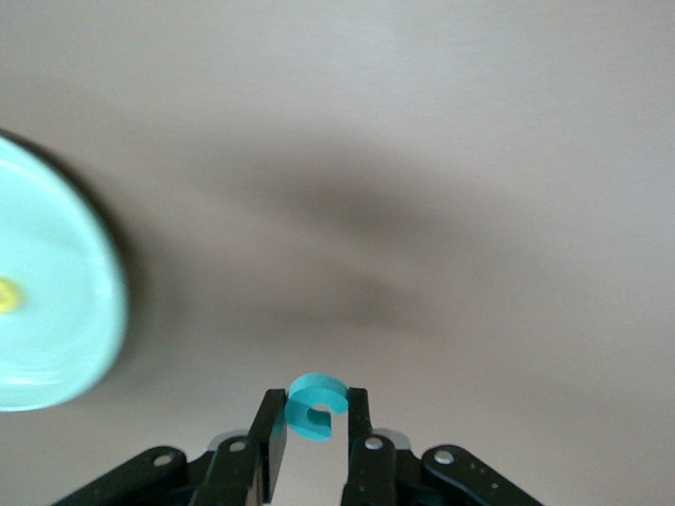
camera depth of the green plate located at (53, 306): 275 millimeters.
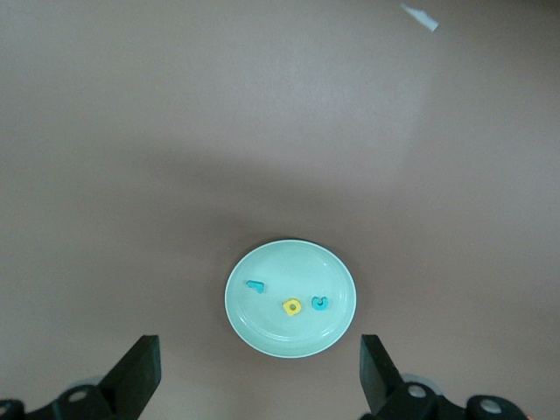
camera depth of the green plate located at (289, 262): 517 millimeters.
